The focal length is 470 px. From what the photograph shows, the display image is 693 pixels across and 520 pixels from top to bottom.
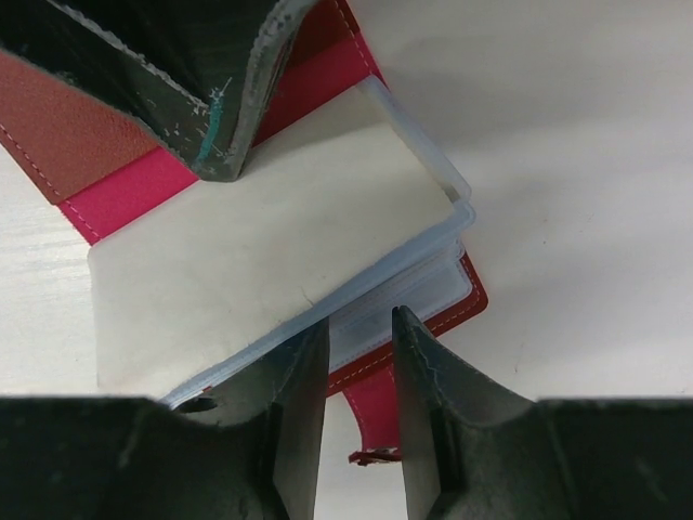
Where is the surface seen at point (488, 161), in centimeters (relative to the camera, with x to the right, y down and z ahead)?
(4.8, -3.3, 15.4)

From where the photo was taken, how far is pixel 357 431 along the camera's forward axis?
180 mm

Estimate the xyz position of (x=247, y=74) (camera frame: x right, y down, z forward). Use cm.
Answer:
(-1.8, -3.4, 8.6)

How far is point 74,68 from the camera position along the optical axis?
0.094m

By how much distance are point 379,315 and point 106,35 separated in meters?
0.108

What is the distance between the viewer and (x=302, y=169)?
4.85 inches

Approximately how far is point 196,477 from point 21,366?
0.150m

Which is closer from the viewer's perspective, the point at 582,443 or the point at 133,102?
the point at 582,443

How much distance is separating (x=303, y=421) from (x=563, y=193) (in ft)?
0.403

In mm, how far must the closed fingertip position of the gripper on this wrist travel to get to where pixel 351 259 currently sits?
46

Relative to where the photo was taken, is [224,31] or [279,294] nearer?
[224,31]

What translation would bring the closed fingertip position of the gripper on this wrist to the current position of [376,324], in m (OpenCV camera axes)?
(0.006, 0.004, 0.008)

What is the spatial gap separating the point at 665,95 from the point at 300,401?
15.8cm

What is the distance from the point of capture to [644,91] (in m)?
0.152

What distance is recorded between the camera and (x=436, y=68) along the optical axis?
0.473 feet

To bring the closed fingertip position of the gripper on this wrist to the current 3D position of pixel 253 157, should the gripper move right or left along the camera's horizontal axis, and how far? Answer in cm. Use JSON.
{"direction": "left", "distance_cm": 3.0}

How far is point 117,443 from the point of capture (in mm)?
33

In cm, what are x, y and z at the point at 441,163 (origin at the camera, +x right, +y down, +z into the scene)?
(2.3, -2.3, 11.0)

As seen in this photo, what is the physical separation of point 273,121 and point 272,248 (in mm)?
47

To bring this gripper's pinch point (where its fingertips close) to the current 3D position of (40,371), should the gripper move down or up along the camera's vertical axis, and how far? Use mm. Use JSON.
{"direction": "down", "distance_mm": 20}

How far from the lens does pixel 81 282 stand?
153 mm

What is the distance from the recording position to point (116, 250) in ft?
0.434

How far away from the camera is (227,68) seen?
0.286 ft

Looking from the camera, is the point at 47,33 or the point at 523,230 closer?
the point at 47,33

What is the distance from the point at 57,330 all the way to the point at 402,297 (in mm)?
114

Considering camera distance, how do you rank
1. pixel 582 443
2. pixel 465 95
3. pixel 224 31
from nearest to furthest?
1. pixel 582 443
2. pixel 224 31
3. pixel 465 95

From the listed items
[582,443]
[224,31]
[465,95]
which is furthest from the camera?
[465,95]
